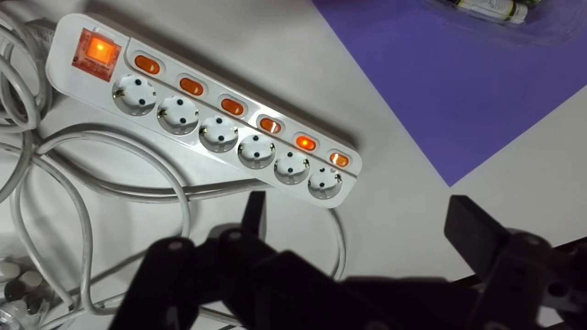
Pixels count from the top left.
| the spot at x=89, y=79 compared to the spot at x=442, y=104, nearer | The spot at x=89, y=79. |
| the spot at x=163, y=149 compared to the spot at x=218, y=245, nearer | The spot at x=218, y=245. |
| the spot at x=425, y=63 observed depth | 37.0 centimetres. |
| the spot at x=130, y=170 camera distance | 37.9 centimetres. |
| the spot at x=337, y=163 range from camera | 36.5 centimetres. |
